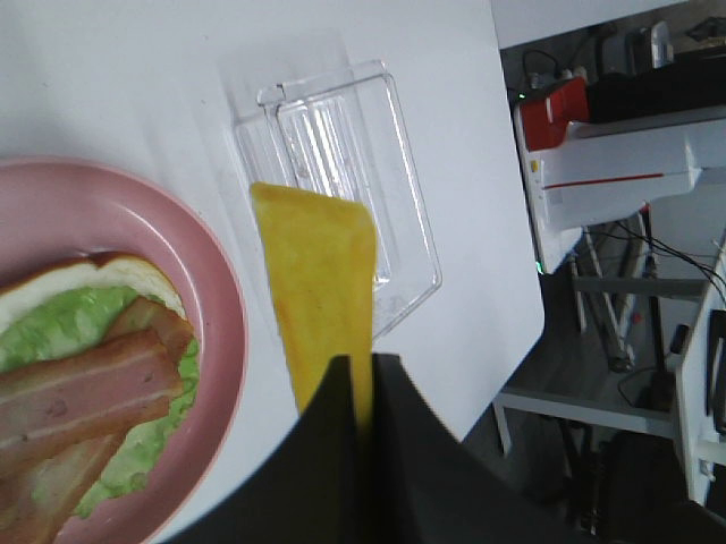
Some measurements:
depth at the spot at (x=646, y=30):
3142 millimeters
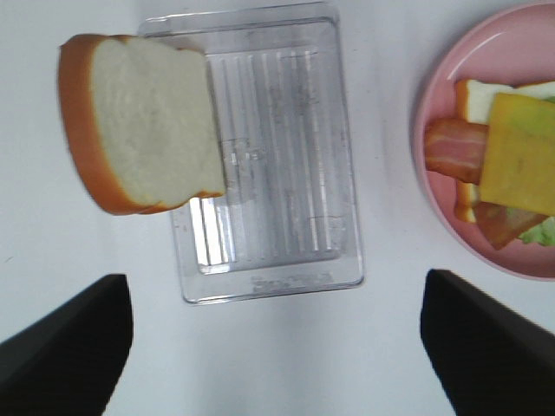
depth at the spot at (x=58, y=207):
334 millimeters
